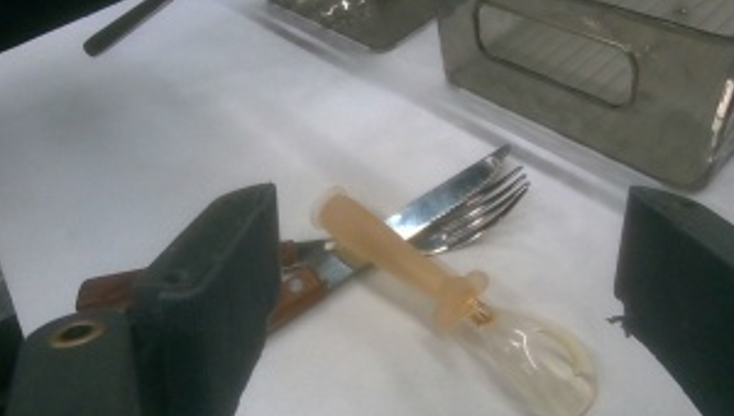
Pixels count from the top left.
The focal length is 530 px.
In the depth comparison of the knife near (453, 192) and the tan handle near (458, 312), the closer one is the tan handle.
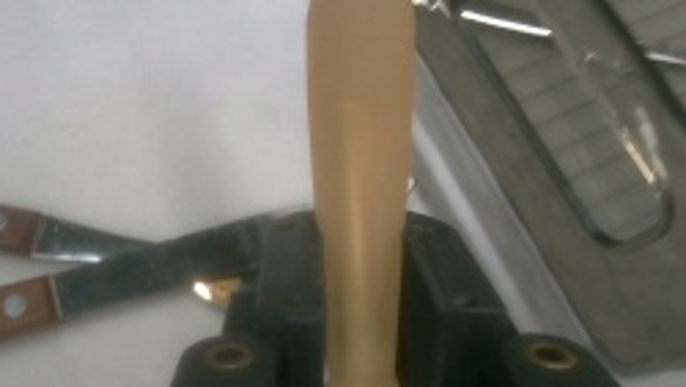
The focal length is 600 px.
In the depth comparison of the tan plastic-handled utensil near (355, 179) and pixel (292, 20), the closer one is the tan plastic-handled utensil near (355, 179).
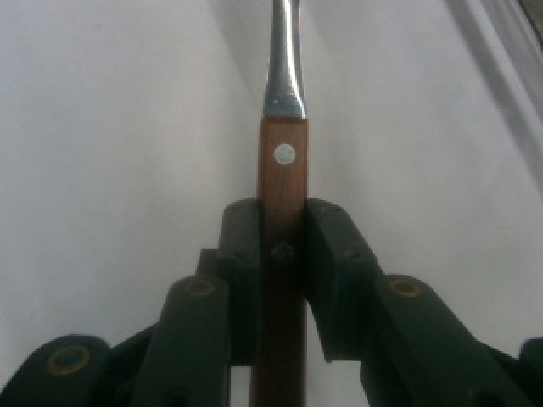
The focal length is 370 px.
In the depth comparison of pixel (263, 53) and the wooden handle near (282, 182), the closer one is the wooden handle near (282, 182).
